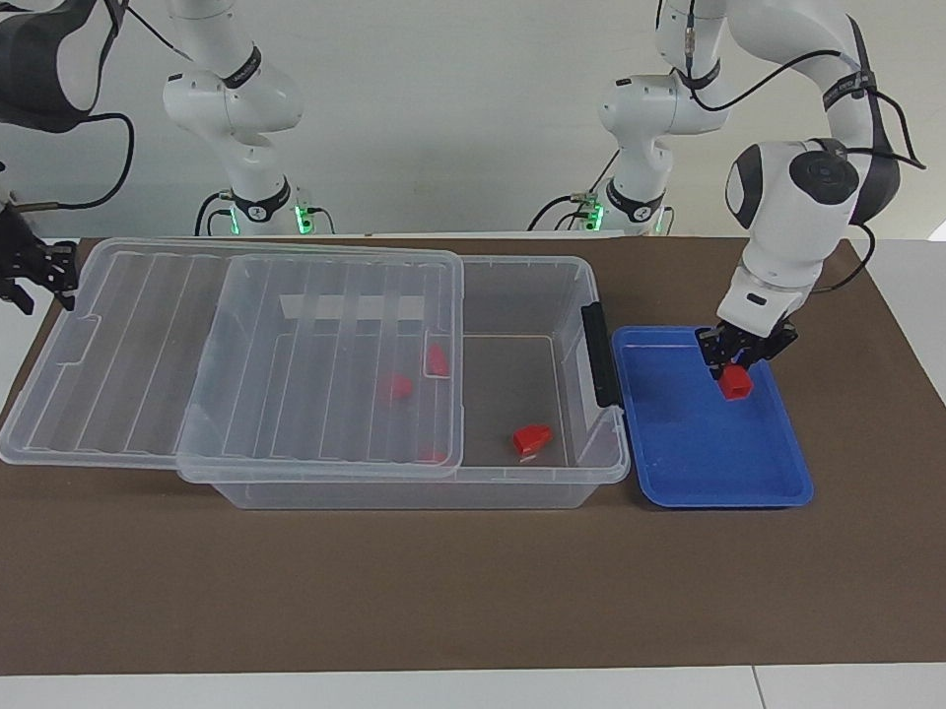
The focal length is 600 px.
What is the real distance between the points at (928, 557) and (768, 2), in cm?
80.4
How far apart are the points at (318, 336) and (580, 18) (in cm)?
115.0
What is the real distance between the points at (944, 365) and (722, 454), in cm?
49.2
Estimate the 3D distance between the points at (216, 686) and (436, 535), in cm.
34.0
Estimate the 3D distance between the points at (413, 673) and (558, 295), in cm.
69.3
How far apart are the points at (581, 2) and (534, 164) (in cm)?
47.3
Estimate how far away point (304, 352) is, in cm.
85.7
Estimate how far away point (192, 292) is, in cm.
90.9
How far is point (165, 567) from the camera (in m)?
0.853
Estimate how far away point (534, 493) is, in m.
0.925
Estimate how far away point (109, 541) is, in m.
0.873
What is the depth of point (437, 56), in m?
1.570
